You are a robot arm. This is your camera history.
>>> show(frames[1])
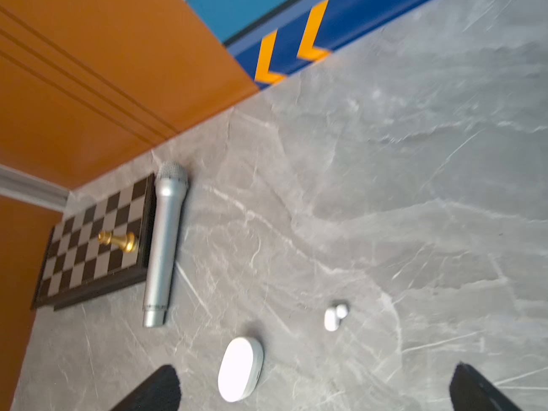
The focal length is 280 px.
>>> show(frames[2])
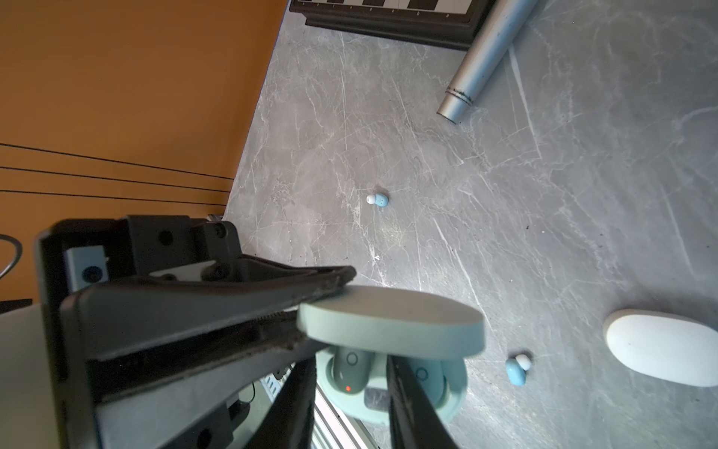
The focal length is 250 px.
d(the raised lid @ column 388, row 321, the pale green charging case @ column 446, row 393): 4.6 centimetres.
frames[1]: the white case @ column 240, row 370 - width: 4.6 centimetres.
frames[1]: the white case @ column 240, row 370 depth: 30.1 centimetres.
